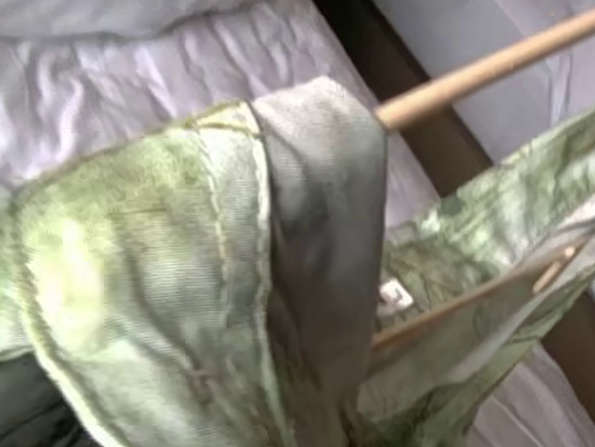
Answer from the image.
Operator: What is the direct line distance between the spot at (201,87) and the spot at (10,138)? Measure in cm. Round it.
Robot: About 24 centimeters
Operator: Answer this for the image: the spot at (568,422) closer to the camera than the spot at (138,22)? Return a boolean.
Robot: True
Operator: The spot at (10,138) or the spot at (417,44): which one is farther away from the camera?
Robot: The spot at (417,44)
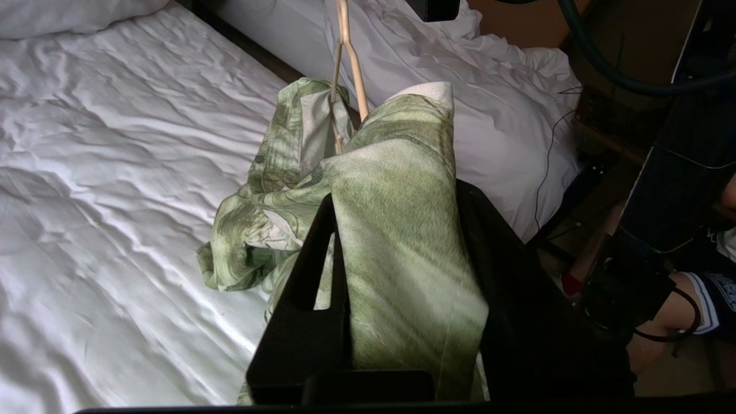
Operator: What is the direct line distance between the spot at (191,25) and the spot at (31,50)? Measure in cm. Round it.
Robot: About 38 centimeters
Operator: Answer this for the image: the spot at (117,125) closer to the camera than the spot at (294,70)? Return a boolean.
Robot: True
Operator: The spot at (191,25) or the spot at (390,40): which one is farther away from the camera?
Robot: The spot at (390,40)
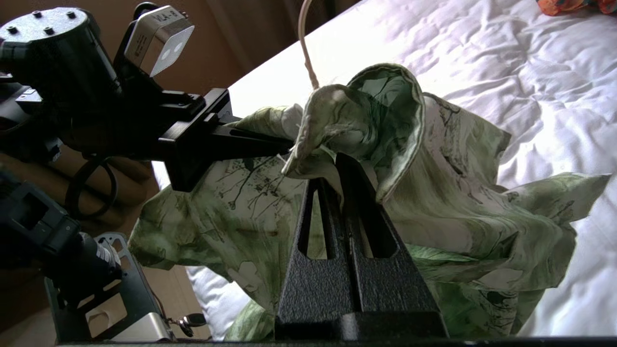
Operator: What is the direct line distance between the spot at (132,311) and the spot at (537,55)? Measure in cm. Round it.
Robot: About 90 centimeters
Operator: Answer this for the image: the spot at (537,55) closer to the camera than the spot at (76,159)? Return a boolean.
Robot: True
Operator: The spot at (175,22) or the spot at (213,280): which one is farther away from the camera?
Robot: The spot at (213,280)
